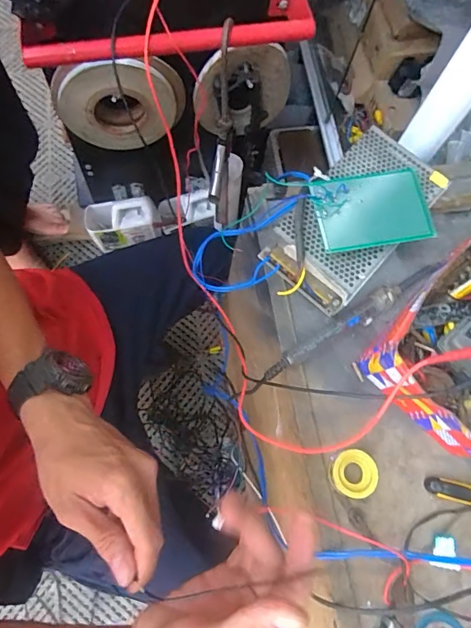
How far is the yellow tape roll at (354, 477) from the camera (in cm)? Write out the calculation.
Edges: (355, 448), (355, 500)
Actual size across the line of sight ≈ 5.4 cm
Size in the image = 500 − 448 = 52 px
Focal length ≈ 430 px
Distance from the camera = focal length × actual size ÷ size in the image = 430 × 5.4 ÷ 52 = 44.7 cm
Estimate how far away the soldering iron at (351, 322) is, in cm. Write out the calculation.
Edges: (263, 373), (442, 266)
Actual size across the line of sight ≈ 23.3 cm
Size in the image = √((442 − 263)² + (373 − 266)²) = 209 px
Distance from the camera = focal length × actual size ÷ size in the image = 430 × 23.3 ÷ 209 = 47.9 cm
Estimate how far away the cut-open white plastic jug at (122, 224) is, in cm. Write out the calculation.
Edges: (86, 231), (158, 215)
Actual size across the line of sight ≈ 15.8 cm
Size in the image = √((158 − 86)² + (231 − 215)²) = 74 px
Distance from the camera = focal length × actual size ÷ size in the image = 430 × 15.8 ÷ 74 = 91.8 cm
